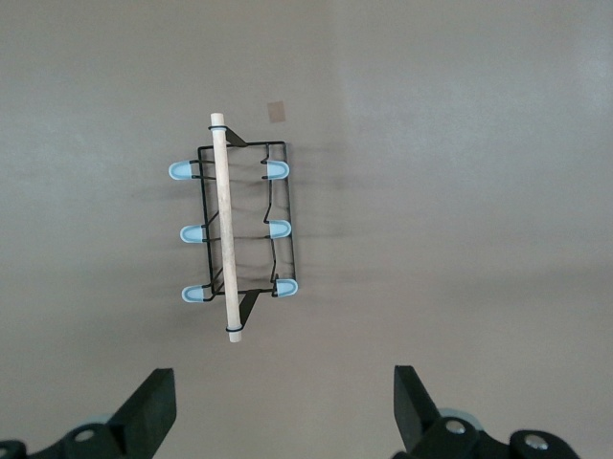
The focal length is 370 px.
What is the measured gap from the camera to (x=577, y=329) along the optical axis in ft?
1.956

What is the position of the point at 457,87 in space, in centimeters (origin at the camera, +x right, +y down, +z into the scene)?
(21.8, -21.6, 54.4)

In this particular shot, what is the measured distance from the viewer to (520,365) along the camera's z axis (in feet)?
1.977

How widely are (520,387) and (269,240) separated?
0.479m

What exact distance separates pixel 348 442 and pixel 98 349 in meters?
0.435

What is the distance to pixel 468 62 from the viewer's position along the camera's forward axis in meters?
0.539

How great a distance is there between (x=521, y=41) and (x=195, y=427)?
0.784 m

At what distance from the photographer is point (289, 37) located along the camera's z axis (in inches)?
20.89

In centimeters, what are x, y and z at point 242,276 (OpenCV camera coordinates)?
(-10.3, 6.7, 57.6)

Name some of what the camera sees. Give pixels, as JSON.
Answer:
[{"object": "rack", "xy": [239, 230]}]

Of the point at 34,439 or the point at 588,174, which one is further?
the point at 34,439

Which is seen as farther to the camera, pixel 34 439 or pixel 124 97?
pixel 34 439

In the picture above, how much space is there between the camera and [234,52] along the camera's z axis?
532 millimetres

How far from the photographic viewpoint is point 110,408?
0.600 metres

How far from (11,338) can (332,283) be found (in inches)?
20.30

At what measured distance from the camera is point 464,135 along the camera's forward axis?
1.815ft

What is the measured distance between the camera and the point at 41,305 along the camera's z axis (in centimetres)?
57.6

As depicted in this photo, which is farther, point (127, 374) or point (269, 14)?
point (127, 374)
